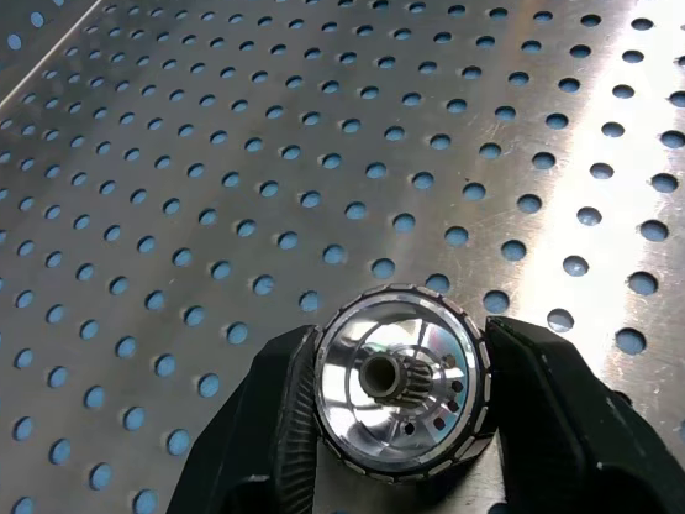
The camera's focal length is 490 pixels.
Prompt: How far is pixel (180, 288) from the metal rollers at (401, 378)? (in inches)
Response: 3.6 inches

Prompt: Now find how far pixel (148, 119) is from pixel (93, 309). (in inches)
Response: 3.4 inches

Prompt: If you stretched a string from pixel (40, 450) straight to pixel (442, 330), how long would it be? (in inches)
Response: 4.8 inches

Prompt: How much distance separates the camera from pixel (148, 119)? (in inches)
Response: 8.1 inches

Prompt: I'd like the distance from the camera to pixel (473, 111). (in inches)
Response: 6.5 inches

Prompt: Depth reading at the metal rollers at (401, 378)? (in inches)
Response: 3.5 inches

